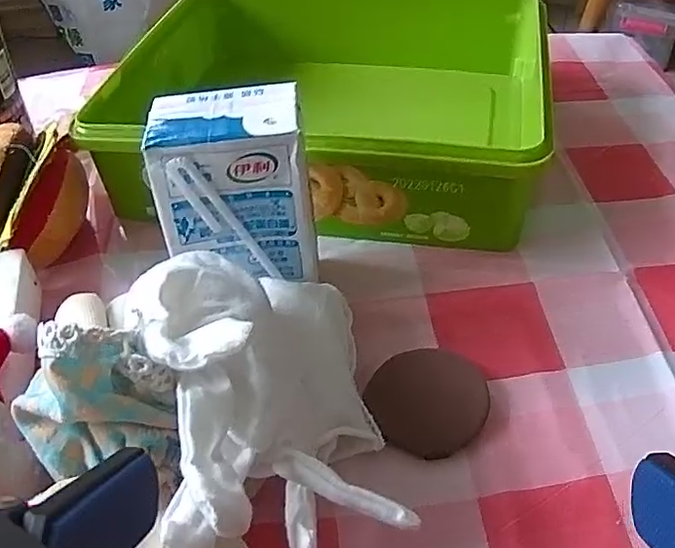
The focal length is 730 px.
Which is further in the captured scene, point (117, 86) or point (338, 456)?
point (117, 86)

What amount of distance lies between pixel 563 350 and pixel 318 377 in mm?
120

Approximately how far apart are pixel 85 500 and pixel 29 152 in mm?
299

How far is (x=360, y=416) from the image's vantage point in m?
0.287

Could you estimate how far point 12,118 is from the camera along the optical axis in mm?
438

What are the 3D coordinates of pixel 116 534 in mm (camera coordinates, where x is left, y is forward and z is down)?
(36, 109, 42)

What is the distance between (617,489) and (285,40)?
1.275 ft

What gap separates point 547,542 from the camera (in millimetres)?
256

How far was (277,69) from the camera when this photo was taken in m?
0.523

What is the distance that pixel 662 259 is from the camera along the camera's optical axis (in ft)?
1.186

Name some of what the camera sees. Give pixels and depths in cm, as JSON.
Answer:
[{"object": "milk carton", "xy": [233, 183], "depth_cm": 29.4}]

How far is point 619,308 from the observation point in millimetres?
339

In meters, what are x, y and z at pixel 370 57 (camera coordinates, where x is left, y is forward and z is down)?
(-0.023, 0.514, -0.157)

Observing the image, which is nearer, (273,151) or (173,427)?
(173,427)

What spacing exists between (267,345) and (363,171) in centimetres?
13.0

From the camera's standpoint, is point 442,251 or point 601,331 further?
point 442,251

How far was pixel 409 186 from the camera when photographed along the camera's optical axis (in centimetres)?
35.0

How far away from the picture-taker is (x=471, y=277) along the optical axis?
36.0 centimetres
